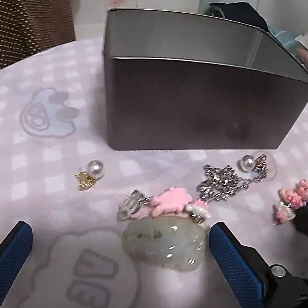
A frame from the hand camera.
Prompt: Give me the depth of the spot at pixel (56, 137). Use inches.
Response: Maybe 5.8 inches.

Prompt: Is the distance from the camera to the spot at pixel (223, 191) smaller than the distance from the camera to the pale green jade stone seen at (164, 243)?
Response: no

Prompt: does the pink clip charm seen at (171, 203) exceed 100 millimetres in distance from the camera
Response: yes

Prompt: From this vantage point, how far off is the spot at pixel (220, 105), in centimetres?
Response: About 12.6 centimetres from the camera.

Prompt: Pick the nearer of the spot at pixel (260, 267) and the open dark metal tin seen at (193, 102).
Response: Looks like the spot at pixel (260, 267).

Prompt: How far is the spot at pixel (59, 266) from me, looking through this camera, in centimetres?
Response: It's roughly 9.6 centimetres from the lens.

